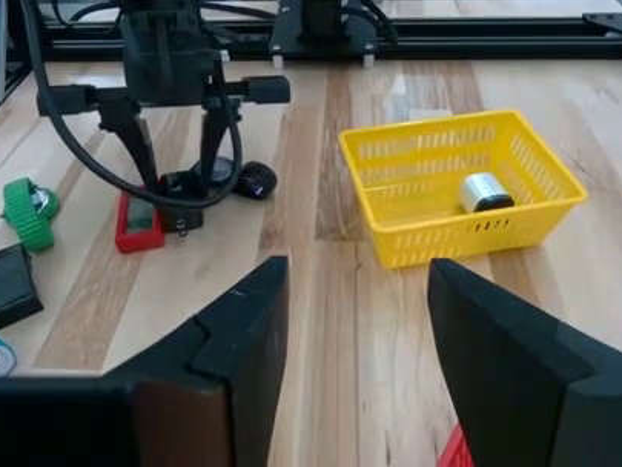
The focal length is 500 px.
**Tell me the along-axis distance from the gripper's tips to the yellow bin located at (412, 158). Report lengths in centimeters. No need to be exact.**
Along the tool axis, the yellow bin located at (412, 158) sits beyond the tool tip by 31 cm.

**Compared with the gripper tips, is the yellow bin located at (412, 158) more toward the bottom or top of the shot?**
The yellow bin located at (412, 158) is closer to the top edge than the gripper tips.

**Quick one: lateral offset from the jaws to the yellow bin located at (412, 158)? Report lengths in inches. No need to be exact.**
The lateral move that lines the hand up with the yellow bin located at (412, 158) is 3 in right.

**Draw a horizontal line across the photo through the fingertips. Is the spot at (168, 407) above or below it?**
In the photo, the spot at (168, 407) is below the fingertips.

